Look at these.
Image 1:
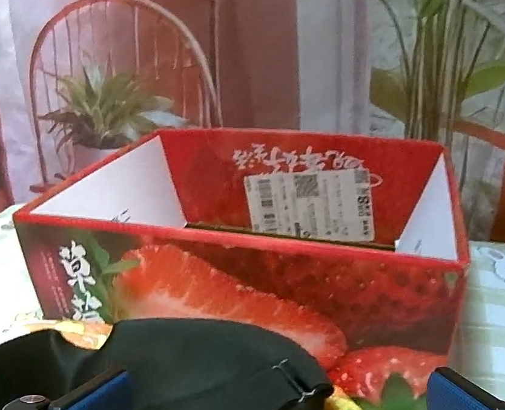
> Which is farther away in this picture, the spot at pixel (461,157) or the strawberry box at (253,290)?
spot at pixel (461,157)
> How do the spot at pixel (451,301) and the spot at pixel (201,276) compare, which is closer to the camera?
spot at pixel (451,301)
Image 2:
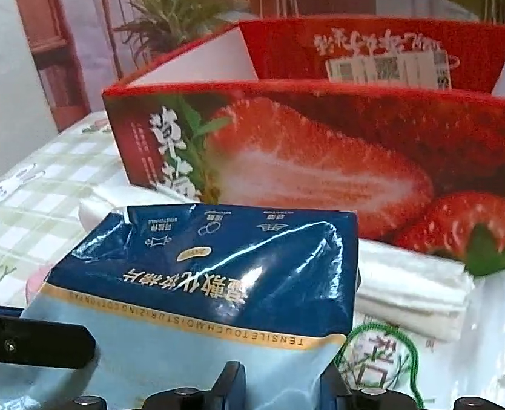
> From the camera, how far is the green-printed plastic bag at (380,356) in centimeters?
22.0
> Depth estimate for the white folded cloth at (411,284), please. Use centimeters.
21.8
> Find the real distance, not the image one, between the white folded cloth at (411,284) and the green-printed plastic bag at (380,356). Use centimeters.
4.2
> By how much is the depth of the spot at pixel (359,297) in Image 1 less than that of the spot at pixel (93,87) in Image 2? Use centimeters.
72.1
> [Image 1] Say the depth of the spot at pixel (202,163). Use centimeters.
49.7
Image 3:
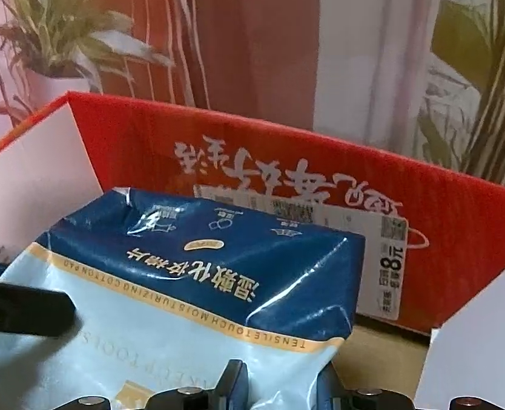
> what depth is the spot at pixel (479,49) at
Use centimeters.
30.8
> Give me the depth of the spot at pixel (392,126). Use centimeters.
38.9
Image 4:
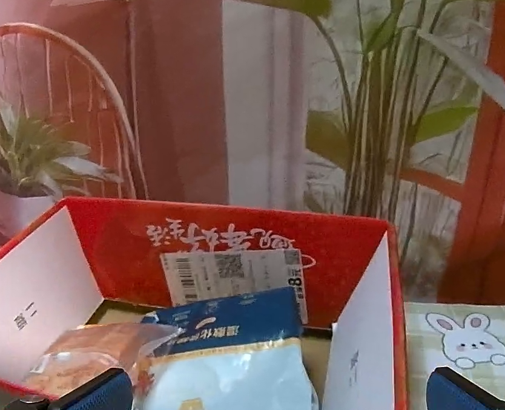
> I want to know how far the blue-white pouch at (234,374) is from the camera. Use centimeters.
29.0
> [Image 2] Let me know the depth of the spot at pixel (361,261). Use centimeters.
23.3
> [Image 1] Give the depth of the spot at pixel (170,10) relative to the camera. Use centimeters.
60.0
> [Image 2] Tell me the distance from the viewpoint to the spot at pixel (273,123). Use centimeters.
28.1
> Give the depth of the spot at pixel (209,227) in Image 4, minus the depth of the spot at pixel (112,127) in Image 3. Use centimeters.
11.0
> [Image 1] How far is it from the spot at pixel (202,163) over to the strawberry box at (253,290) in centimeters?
26.7
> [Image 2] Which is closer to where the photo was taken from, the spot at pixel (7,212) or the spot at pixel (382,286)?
spot at pixel (382,286)
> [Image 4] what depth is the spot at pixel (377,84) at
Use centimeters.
47.1
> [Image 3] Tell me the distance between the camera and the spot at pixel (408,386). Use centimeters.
24.8
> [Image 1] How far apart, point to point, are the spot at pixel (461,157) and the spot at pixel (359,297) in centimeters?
41.1
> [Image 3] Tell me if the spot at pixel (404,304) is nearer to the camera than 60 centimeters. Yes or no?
Yes
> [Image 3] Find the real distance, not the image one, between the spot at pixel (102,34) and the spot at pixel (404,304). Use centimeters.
39.9
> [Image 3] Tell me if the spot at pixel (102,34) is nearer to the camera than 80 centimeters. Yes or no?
Yes
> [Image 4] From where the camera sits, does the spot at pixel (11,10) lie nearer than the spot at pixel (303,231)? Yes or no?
No
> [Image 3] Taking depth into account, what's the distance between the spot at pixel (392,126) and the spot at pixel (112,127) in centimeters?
24.0
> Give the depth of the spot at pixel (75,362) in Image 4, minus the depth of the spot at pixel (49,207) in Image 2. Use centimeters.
-17.3
